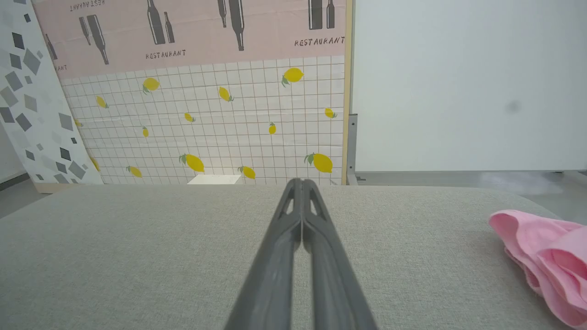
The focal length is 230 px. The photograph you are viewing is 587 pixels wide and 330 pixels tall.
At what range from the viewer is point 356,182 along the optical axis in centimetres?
104.0

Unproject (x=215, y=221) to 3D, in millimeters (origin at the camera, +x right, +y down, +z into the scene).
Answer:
(-123, 92, 361)

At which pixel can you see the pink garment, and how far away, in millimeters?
(546, 261), 203 millimeters

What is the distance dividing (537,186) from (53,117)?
7.717 ft

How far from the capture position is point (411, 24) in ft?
2.738

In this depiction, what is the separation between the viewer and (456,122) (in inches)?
37.51

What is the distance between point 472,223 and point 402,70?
30.13 inches

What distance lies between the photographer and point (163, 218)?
377 mm

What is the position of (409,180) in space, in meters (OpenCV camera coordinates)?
(0.562, 0.084, 1.095)

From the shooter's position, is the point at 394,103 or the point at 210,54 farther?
the point at 394,103

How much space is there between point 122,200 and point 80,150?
3.354 feet

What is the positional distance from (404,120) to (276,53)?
60.6 cm

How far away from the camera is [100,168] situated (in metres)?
1.164

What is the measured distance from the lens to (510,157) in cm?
97.9

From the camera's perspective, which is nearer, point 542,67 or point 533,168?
point 542,67

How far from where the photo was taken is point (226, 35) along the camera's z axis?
2.684 feet

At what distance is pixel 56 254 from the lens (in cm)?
31.1

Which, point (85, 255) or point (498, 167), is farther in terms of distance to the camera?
point (498, 167)
